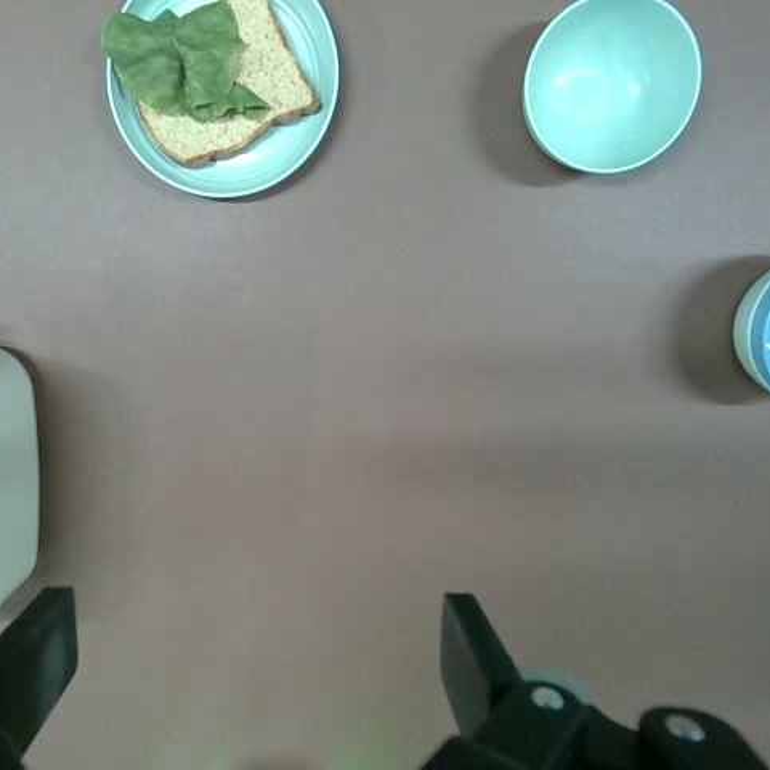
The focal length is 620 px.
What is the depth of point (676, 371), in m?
0.57
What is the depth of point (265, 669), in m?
0.65
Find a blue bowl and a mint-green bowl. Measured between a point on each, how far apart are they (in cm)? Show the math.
Blue bowl: at (769, 332), depth ≈ 53.6 cm
Mint-green bowl: at (611, 72), depth ≈ 52.0 cm
Difference in the image plane ≈ 26.2 cm
Depth difference = 53.6 − 52.0 = 1.6 cm
Distance = √(difference in the image plane² + depth difference²) = √(26.2² + 1.6²) = 26.2 cm
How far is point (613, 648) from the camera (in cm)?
62.1
